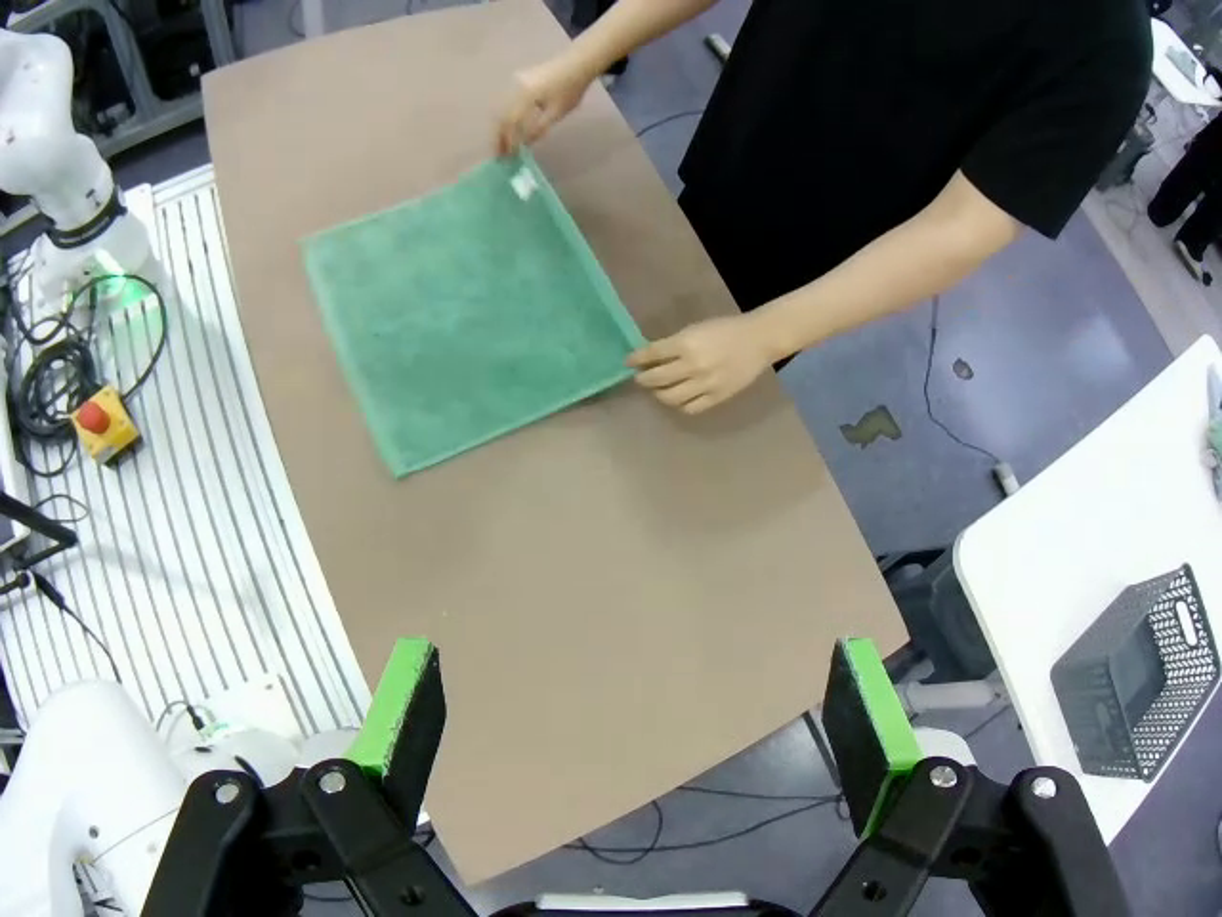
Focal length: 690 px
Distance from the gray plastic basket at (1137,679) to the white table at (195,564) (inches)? 56.7 inches
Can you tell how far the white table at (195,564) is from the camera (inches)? 30.4 inches
